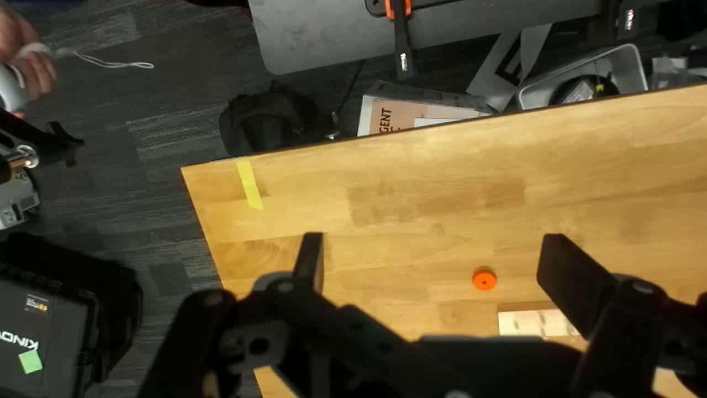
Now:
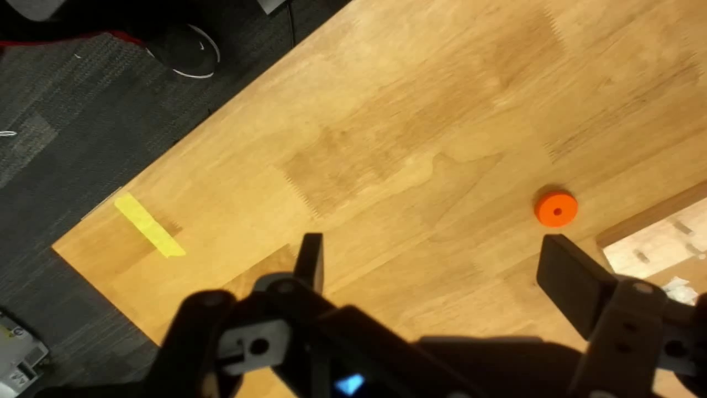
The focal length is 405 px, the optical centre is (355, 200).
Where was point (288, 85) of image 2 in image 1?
[374, 151]
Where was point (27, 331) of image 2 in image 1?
[30, 179]
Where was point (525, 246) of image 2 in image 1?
[459, 292]
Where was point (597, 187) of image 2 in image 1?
[510, 279]
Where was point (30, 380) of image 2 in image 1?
[17, 221]
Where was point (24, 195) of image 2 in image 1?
[84, 71]
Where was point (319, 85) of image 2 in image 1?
[391, 159]
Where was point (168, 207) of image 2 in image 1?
[268, 179]
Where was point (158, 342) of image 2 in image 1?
[212, 252]
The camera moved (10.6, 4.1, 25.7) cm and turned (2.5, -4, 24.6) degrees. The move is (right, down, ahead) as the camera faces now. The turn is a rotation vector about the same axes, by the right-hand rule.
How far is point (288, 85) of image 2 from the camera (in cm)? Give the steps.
Same point in image 1: (374, 151)
Lens distortion: small
Without the rotation = (374, 151) rotated by (-2.5, 4, -24.6) degrees = (383, 159)
Parallax in x = 383 - 288 = 95 px
Pixels from centre = 383 - 355 = 28 px
Depth = (focal length * move right - pixels from centre * move ahead) / parallax = (405 * 10.6 - 28 * 25.7) / 95 = (4293 - 719.6) / 95 = 3573.4 / 95 = 37.6 cm
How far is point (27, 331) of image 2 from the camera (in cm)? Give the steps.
Same point in image 1: (30, 179)
Lens distortion: small
Without the rotation = (30, 179) rotated by (-2.5, 4, -24.6) degrees = (95, 322)
Parallax in x = 95 - 27 = 68 px
Pixels from centre = 95 - 355 = -260 px
Depth = (focal length * move right - pixels from centre * move ahead) / parallax = (405 * 10.6 - (-260) * 25.7) / 68 = (4293 - (-6682)) / 68 = 10975 / 68 = 161.4 cm
